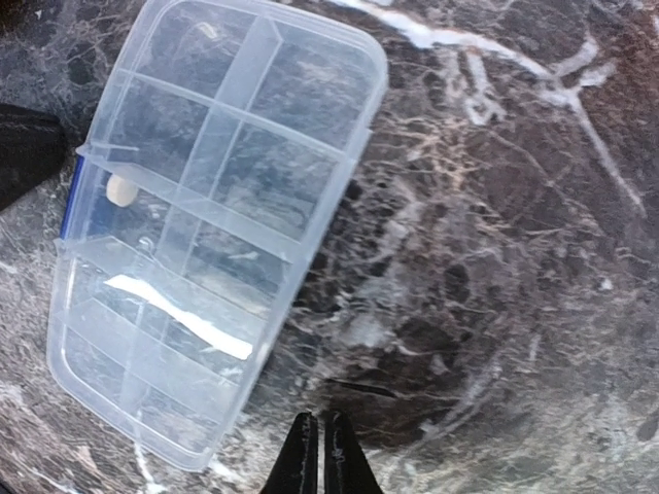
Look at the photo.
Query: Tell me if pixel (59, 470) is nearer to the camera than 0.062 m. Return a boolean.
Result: false
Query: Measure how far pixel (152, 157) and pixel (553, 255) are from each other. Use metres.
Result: 0.121
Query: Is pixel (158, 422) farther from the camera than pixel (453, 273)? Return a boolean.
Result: true
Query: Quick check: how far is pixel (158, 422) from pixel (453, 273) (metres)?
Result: 0.115
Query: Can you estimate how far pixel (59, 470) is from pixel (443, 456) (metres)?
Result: 0.199
